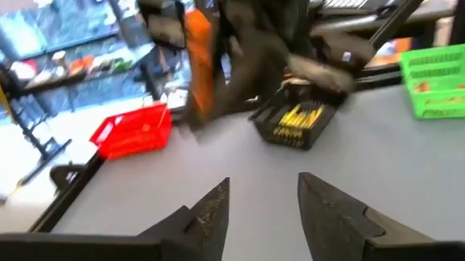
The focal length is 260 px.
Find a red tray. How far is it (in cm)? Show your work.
Pixel: (144, 134)
Edge pixels: (93, 143), (170, 123)
Size in the image = √((170 − 93)² + (143 − 123)²) = 80 px
Physical size ≈ 15.4 cm
Distance = focal length × physical size / size in the image = 260 × 15.4 / 80 = 50.0 cm
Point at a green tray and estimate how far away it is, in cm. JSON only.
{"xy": [445, 72], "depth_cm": 47.1}
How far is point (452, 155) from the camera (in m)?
0.336
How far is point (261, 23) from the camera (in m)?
0.189
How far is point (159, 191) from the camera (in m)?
0.415
